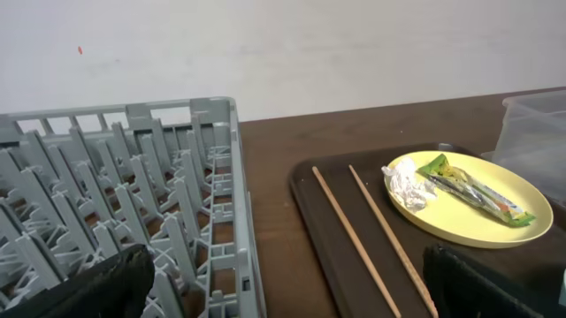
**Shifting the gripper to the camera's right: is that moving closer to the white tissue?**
Yes

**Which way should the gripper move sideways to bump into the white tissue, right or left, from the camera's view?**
Right

